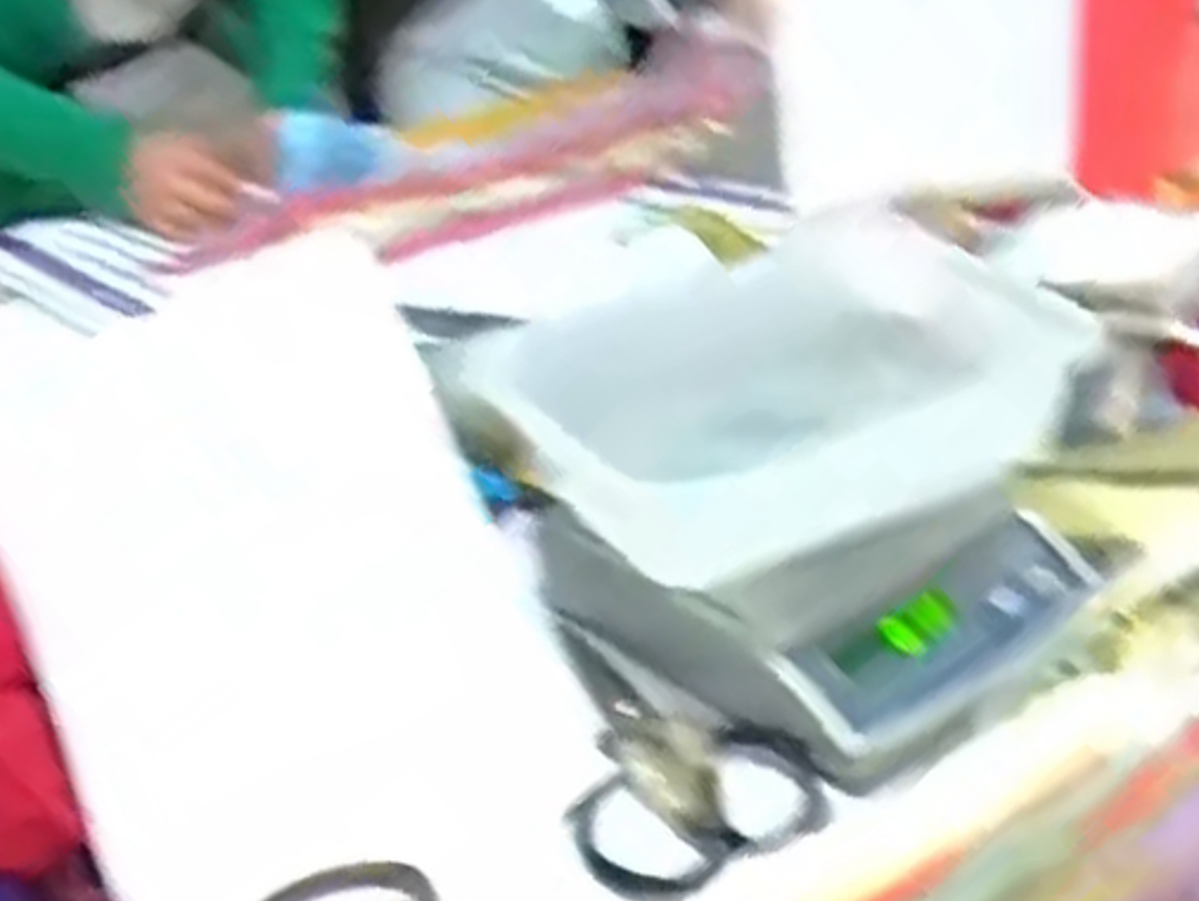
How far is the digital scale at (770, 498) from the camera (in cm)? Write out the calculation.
Endpoints: (435, 361), (1092, 361)
Physical size: about 33.6 cm
Apparent size = 1092 - 435 = 657 px
Focal length: about 1670 px
Distance from the camera = focal length * physical size / apparent size = 1670 * 33.6 / 657 = 85.4 cm
